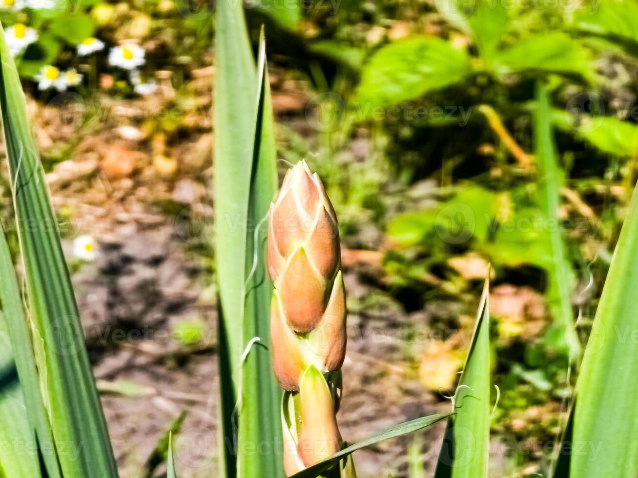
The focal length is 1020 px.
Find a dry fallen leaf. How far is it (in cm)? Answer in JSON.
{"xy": [119, 162], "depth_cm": 78.3}
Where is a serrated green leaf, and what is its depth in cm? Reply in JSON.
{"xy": [409, 72], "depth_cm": 63.6}
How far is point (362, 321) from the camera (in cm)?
67.1
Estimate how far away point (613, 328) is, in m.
0.378
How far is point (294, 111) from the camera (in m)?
0.806
